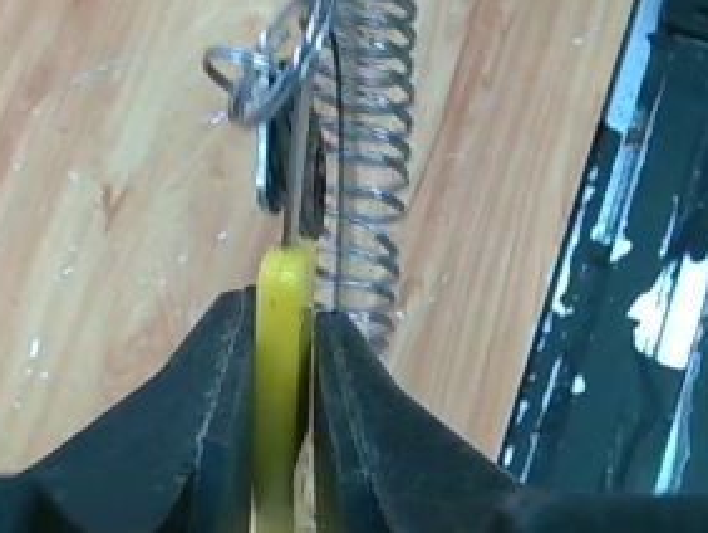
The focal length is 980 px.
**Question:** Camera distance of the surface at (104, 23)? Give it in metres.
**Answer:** ~0.48 m

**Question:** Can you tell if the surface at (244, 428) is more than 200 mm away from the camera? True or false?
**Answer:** false

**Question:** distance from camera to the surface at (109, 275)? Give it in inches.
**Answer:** ~18 in

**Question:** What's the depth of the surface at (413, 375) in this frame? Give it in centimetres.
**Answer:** ~44 cm

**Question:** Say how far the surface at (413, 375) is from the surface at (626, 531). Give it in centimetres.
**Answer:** ~40 cm

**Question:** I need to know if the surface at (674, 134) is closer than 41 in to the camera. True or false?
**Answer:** true

